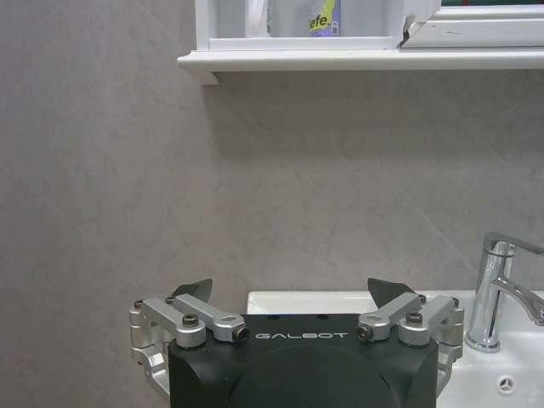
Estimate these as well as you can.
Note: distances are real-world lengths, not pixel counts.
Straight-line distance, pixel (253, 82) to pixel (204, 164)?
162 millimetres
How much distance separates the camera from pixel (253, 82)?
555 millimetres
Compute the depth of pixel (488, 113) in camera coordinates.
553 millimetres
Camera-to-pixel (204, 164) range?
581 millimetres
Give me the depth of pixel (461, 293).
600 millimetres
